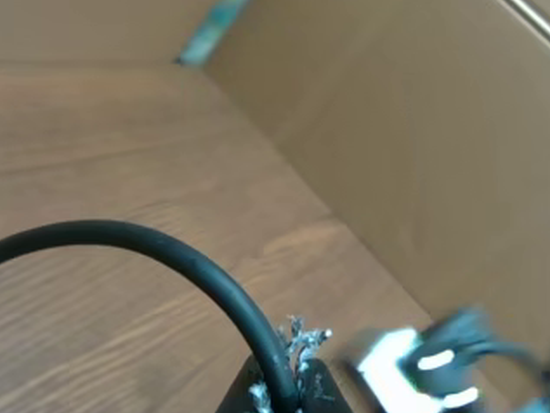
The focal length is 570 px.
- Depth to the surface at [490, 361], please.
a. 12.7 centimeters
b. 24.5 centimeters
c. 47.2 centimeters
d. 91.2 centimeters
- d
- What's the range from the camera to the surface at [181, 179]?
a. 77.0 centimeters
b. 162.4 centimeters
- a
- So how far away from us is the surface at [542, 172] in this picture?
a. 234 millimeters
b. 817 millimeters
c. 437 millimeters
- b
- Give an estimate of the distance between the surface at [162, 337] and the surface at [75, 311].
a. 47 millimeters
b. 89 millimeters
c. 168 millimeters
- b
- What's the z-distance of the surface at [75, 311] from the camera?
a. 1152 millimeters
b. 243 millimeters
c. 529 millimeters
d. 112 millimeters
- c
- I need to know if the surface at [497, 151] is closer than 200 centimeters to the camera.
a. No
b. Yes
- b
